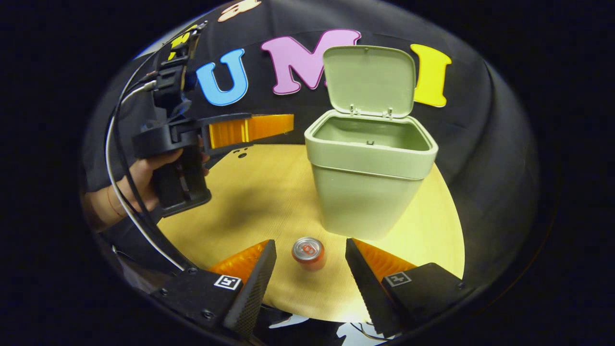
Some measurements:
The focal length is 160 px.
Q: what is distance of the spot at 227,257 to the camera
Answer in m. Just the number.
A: 0.328
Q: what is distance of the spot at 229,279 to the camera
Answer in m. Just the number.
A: 0.064
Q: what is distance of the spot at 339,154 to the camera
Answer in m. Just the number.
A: 0.194
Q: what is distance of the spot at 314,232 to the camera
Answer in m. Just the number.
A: 0.376
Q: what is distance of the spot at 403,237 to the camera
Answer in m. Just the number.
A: 0.307
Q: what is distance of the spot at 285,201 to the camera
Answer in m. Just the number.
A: 0.482
